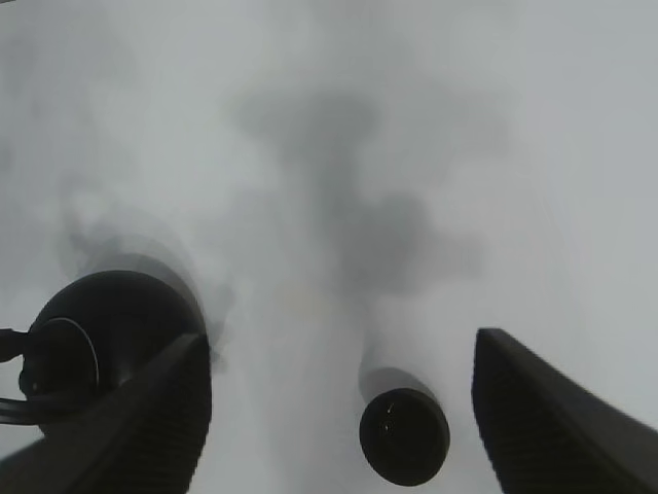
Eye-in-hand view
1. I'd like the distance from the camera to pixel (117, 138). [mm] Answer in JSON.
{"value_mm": 396}
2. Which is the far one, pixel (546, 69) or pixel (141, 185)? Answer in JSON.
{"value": "pixel (141, 185)"}
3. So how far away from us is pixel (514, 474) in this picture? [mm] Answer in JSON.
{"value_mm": 78}
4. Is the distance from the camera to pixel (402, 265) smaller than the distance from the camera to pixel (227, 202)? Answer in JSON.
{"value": true}
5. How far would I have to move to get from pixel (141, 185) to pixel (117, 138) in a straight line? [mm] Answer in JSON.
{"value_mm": 39}
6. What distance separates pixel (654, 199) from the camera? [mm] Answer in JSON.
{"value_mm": 278}
